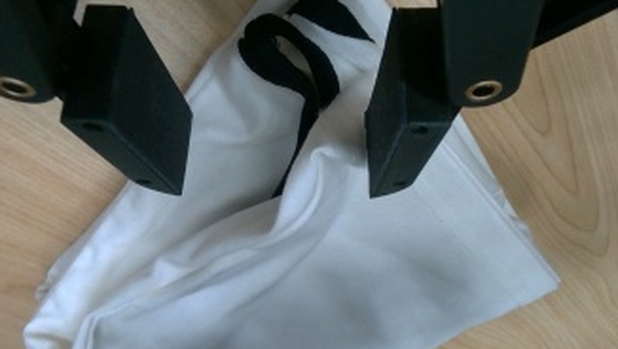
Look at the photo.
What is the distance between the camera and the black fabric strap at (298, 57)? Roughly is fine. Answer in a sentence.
The scene depth at the black fabric strap at (298, 57) is 0.12 m.
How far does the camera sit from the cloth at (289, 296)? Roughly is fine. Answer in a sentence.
The range from the camera to the cloth at (289, 296) is 0.18 m.
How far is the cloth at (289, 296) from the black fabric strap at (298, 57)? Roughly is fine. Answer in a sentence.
As the crow flies, the cloth at (289, 296) to the black fabric strap at (298, 57) is 0.10 m.
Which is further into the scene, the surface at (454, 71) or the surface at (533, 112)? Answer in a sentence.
Between the surface at (454, 71) and the surface at (533, 112), the object deeper in the scene is the surface at (533, 112).
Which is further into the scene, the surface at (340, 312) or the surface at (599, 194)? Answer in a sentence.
Depth comparison of the surface at (340, 312) and the surface at (599, 194): the farther is the surface at (599, 194).
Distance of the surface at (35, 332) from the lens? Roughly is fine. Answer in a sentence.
Seen from the camera, the surface at (35, 332) lies at a depth of 0.17 m.
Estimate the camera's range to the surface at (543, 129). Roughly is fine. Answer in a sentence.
The distance between the lens and the surface at (543, 129) is 0.18 m.
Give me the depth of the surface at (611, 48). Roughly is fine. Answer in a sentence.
The surface at (611, 48) has a depth from the camera of 0.16 m.
